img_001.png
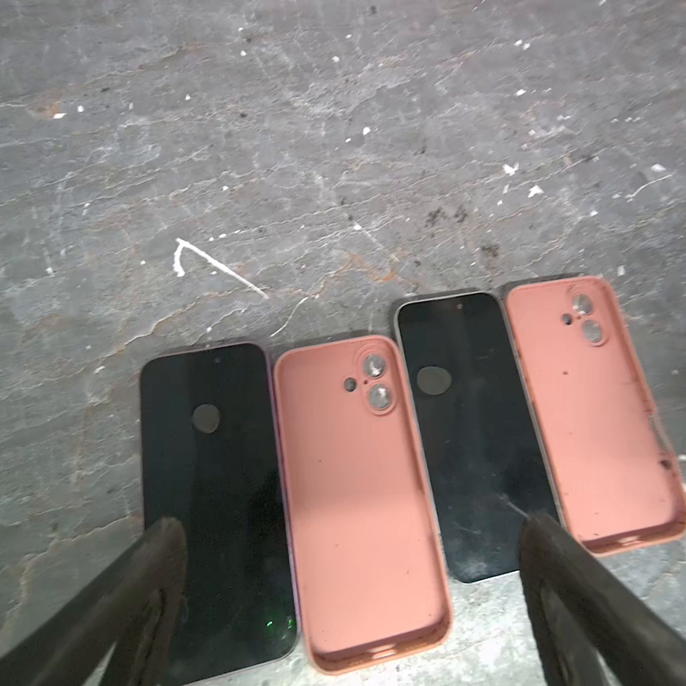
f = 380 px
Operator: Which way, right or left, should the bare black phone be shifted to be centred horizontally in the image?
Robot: Left.
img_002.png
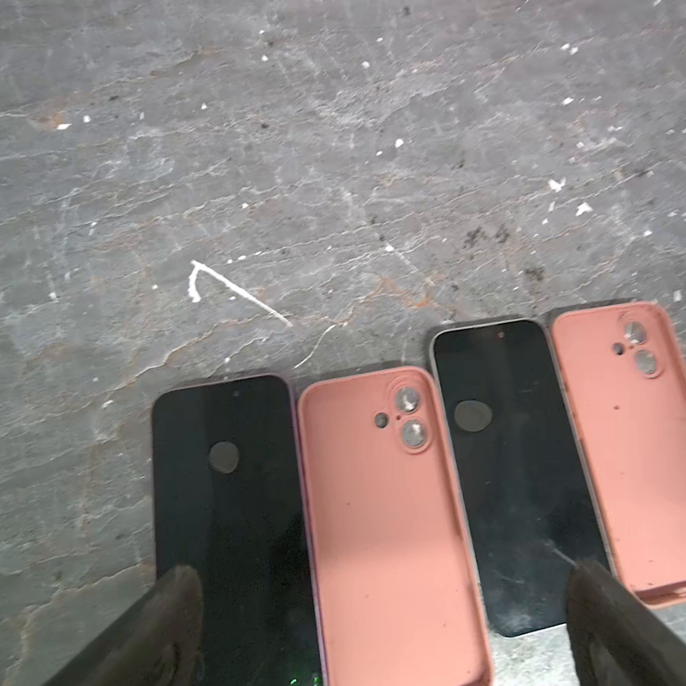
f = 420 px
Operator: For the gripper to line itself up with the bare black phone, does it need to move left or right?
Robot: Right.
